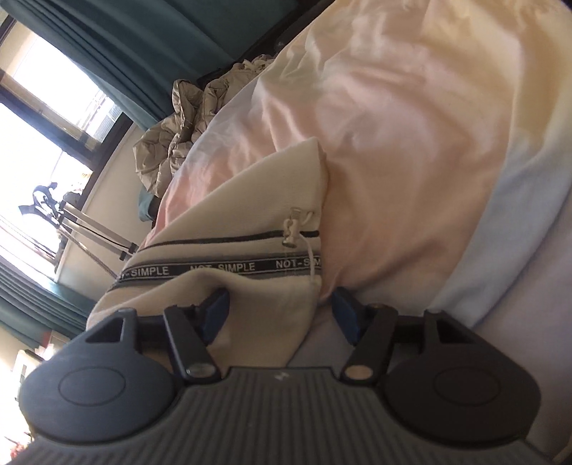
Query: distance from camera to the bed sheet at (393, 143)?
Result: 0.163 meters.
Query: Could you check which is nearer to the camera, the drawstring toggle at (293, 229) or the surface at (165, 16)?
Result: The drawstring toggle at (293, 229).
Query: what depth is the surface at (116, 155) at
Result: 1.220 meters.
